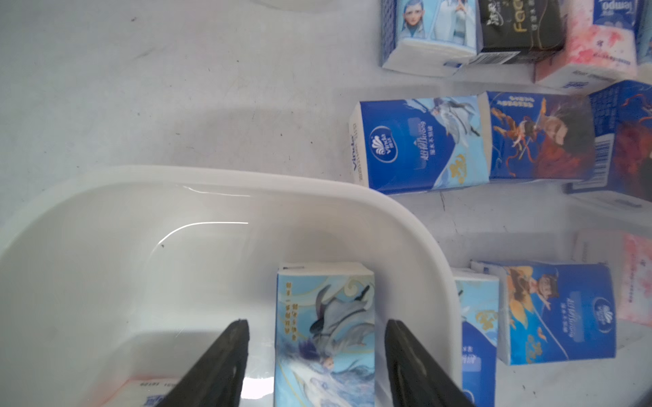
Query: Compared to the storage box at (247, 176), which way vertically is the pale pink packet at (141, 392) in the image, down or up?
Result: down
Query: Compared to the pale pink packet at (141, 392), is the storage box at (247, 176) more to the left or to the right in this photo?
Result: right
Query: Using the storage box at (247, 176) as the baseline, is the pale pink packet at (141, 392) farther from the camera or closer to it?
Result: farther
